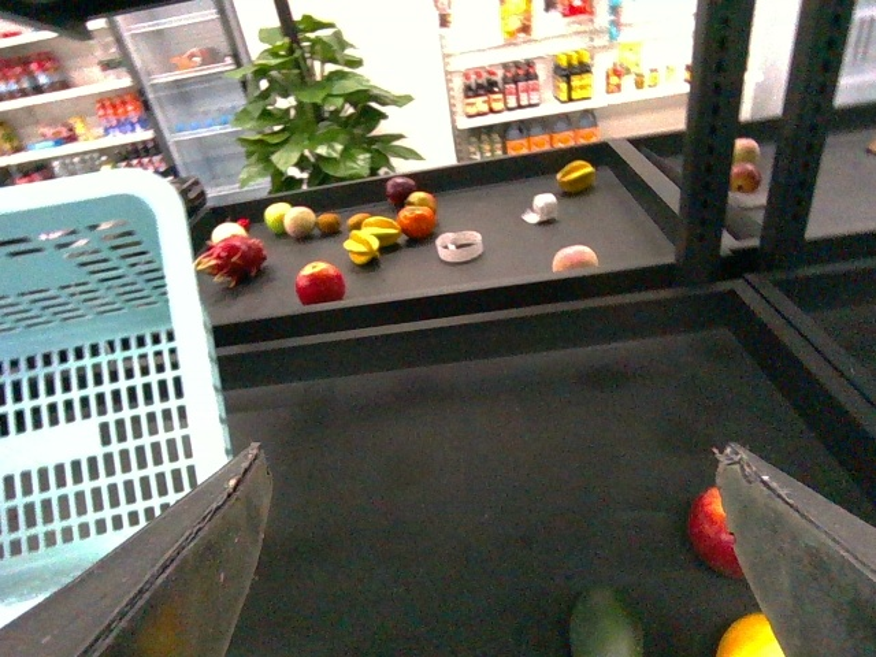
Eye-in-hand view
the green fruit at [604, 628] L-R distance from jaws - right: 122 mm
depth reading for the green fruit at [604, 628] - 425 mm
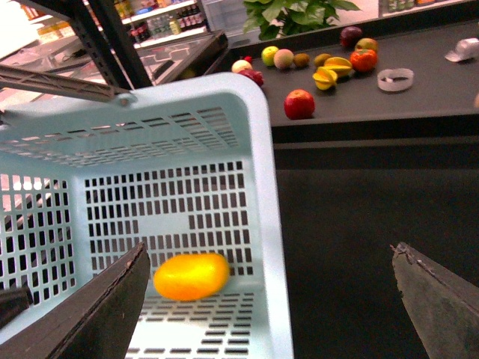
the basket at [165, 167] L-R distance from jaws - left: 123 mm
depth reading for the small yellow fruit at [188, 277] - 403 mm
